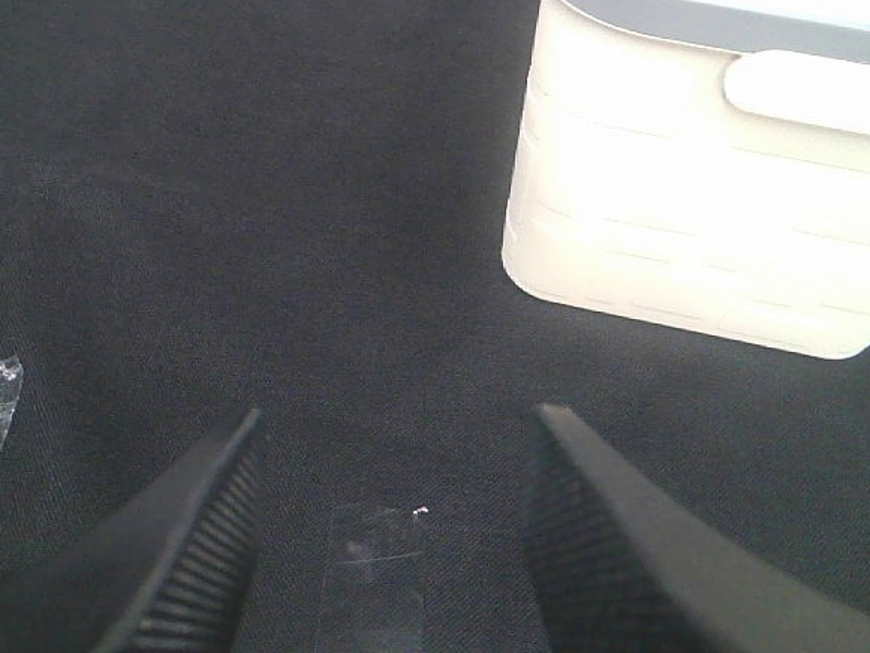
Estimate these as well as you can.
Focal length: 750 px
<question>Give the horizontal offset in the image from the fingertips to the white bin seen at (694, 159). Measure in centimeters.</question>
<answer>13.4 cm to the right</answer>
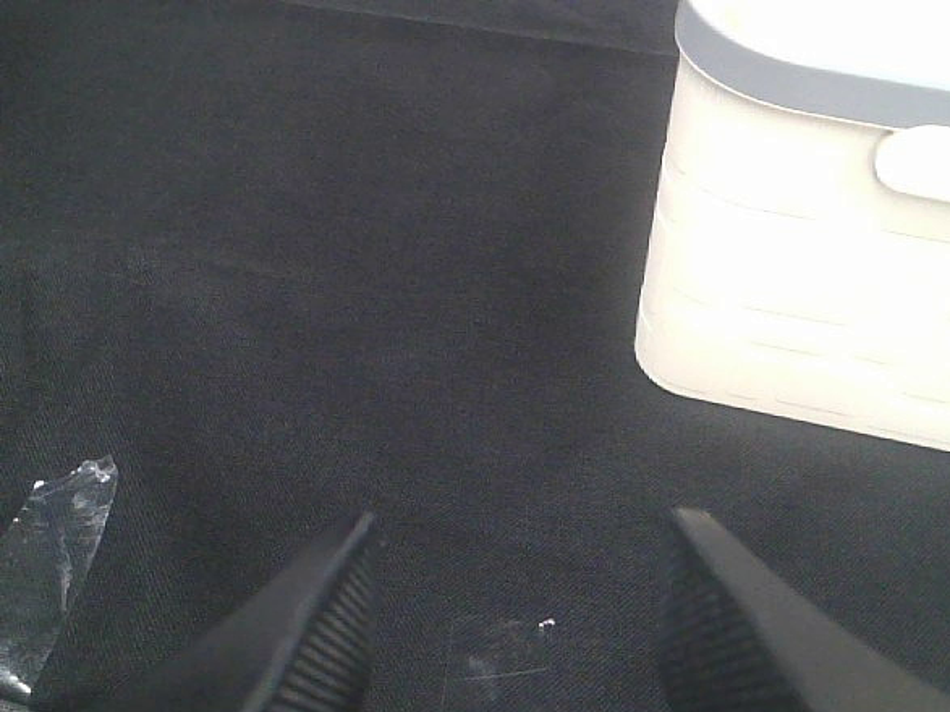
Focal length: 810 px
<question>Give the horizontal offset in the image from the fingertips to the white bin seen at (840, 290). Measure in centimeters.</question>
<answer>14.2 cm to the right</answer>
